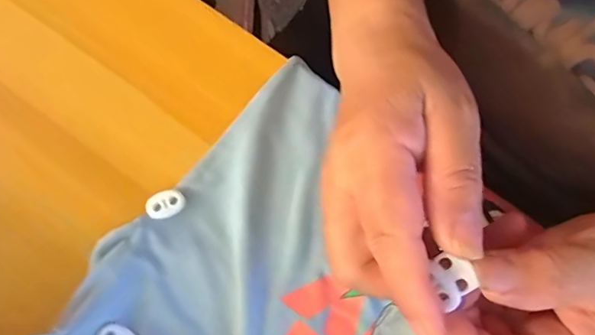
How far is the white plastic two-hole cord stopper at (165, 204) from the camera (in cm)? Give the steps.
Endpoints: (145, 204), (185, 204)
Actual span ≈ 2.4 cm
Span in the image = 185 − 145 = 40 px
Focal length ≈ 450 px
Depth = focal length × actual span / span in the image = 450 × 2.4 / 40 = 27.0 cm
